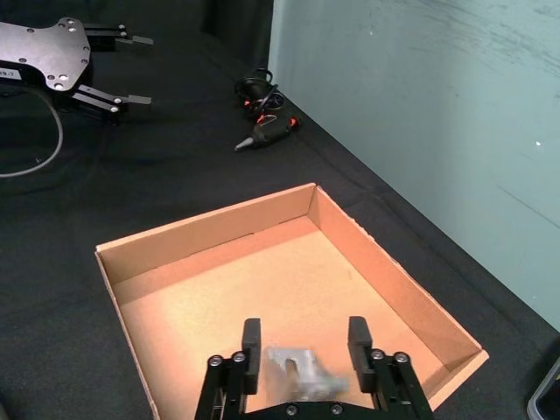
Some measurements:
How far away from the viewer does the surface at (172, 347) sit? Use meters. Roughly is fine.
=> 0.24 meters
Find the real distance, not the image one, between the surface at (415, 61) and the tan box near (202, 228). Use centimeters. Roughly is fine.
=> 58 centimeters
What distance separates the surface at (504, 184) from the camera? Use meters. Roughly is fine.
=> 0.58 meters
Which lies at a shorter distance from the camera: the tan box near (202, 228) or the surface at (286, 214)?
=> the tan box near (202, 228)
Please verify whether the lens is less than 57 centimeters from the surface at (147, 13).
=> no
